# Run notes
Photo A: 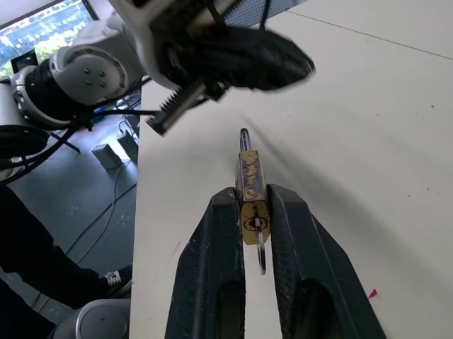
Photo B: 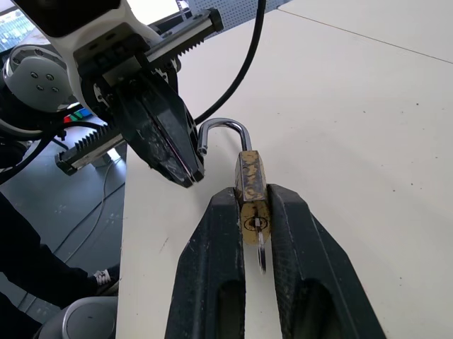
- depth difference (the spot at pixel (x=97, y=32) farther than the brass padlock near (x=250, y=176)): 0.04 meters
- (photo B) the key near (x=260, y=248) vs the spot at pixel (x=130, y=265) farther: the spot at pixel (x=130, y=265)
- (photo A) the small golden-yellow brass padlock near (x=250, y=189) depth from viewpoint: 0.09 meters
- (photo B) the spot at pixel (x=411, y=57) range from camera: 0.32 meters
